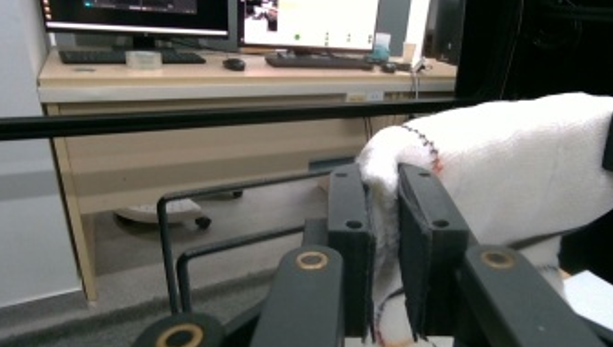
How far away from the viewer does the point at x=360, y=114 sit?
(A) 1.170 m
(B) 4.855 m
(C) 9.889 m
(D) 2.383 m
A
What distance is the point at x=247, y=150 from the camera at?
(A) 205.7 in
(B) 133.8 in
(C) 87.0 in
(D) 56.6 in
D
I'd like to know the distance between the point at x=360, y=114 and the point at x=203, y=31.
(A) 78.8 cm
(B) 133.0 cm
A
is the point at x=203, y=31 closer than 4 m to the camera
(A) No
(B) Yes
B
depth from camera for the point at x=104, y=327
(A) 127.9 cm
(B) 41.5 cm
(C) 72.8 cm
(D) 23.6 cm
A
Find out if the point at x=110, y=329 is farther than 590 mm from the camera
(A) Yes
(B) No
A
